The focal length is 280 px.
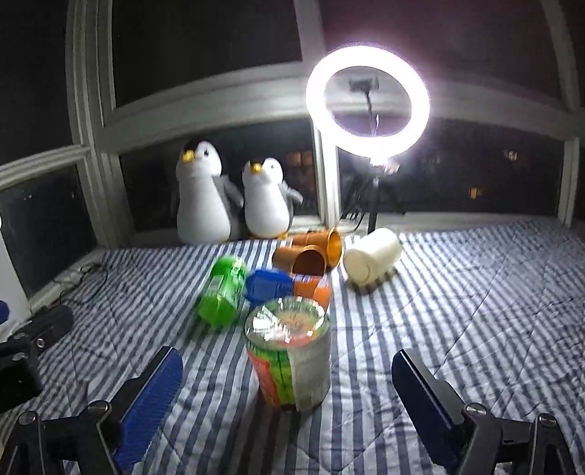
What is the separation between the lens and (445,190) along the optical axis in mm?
780

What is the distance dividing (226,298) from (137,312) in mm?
215

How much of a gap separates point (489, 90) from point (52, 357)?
1.227 meters

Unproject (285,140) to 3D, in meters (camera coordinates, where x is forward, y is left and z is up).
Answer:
(0.778, 0.019, 0.279)

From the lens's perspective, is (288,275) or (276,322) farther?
(288,275)

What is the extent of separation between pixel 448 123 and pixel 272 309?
2.495 ft

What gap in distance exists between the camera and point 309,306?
0.279 meters

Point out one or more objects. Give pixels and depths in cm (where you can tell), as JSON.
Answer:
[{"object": "striped bedspread", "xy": [492, 321], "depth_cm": 34.8}, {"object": "ring light", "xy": [368, 100]}, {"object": "white cup", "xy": [372, 256], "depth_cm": 46.6}, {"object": "green bottle", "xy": [223, 291], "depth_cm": 41.5}, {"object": "blue-and-orange carton", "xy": [285, 286], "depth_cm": 40.7}]

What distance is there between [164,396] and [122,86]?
3.216ft

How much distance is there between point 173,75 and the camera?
695mm

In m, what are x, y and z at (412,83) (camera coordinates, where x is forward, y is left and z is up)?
(0.472, -0.238, 0.315)

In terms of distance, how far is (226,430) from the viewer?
24.3cm

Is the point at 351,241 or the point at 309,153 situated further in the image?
the point at 309,153

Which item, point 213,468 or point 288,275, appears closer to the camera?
point 213,468

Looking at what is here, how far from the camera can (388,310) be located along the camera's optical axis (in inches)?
16.41

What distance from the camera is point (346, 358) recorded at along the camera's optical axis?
0.334m

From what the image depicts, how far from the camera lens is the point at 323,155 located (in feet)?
2.438

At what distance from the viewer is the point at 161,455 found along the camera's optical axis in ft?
0.680
